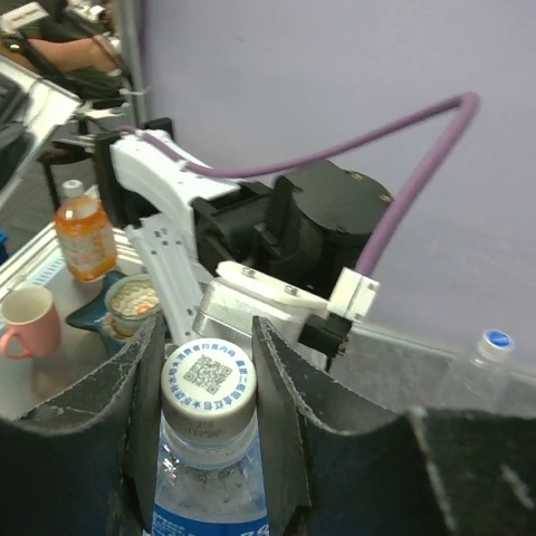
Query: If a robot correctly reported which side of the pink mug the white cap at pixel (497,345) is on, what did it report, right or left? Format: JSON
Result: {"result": "right"}
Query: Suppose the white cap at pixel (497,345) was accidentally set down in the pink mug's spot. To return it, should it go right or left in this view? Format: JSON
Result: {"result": "right"}
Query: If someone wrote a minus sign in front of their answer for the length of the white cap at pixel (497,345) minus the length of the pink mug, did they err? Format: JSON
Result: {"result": "no"}
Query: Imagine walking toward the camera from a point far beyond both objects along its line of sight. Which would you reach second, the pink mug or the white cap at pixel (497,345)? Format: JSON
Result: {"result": "the white cap"}
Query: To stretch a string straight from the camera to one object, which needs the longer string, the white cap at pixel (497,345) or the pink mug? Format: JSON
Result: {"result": "the pink mug"}
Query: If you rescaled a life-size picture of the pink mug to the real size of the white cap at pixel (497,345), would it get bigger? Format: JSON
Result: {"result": "no"}
